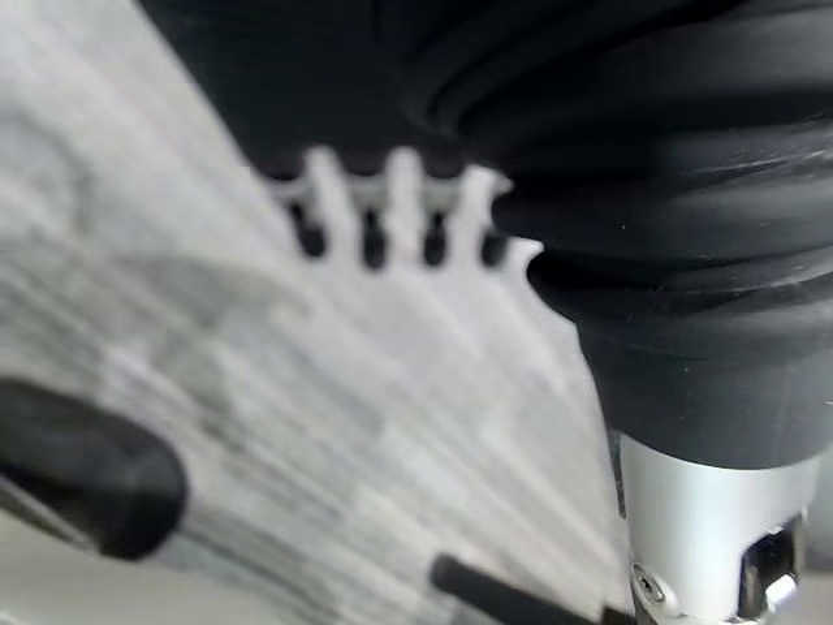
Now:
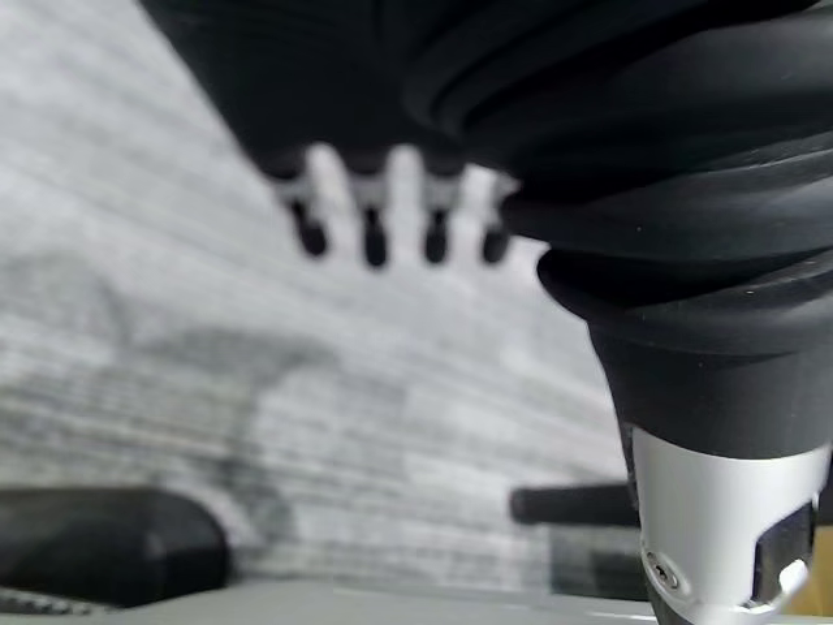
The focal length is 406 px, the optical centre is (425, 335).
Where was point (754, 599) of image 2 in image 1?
on the gripper
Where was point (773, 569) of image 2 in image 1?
on the gripper
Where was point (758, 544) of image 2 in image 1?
on the gripper
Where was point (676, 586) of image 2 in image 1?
on the gripper
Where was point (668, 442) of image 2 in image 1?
on the gripper
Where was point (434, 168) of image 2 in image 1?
on the gripper
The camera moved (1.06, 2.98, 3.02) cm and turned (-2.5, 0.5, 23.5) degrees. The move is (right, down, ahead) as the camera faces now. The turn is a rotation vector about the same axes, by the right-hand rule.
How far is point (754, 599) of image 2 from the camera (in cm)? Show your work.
Same point in image 1: it moves with the camera, so can't triangulate
Depth ≈ 9.9 cm
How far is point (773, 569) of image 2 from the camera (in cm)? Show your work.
Same point in image 1: it moves with the camera, so can't triangulate
Depth ≈ 9.4 cm
